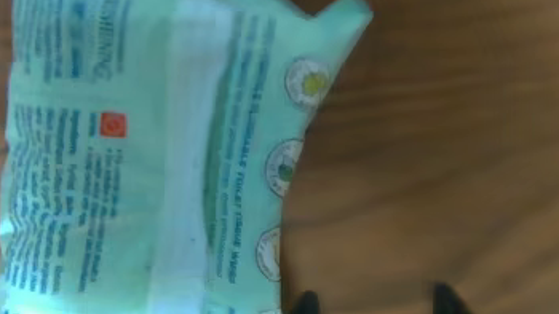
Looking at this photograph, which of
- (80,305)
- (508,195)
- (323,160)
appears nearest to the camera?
(80,305)

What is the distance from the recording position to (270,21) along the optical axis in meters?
0.124

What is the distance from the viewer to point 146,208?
0.385 ft

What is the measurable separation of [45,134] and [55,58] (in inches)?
0.63

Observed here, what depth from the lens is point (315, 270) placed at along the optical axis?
0.537ft

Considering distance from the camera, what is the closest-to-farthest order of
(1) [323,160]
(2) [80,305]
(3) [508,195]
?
1. (2) [80,305]
2. (1) [323,160]
3. (3) [508,195]

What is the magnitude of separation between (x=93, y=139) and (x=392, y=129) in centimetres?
9.2

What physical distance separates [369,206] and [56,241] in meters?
0.091

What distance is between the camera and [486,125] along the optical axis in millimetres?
178

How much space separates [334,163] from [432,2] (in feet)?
0.212

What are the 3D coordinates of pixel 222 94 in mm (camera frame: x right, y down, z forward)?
(-12, -14, 121)

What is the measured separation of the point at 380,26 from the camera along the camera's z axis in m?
0.164

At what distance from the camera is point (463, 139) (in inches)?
6.91

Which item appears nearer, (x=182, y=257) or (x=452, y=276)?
(x=182, y=257)

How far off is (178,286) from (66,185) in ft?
0.103

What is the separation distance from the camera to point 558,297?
0.192 metres

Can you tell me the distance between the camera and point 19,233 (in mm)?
118

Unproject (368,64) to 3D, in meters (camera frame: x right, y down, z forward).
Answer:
(0.029, -0.030, 0.164)

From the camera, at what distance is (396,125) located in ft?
0.551

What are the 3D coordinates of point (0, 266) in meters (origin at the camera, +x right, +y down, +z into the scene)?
(-0.068, 0.027, 0.141)

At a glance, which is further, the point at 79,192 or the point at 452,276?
the point at 452,276

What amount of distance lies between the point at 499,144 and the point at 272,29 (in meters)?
0.102

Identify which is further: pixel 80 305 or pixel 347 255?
pixel 347 255
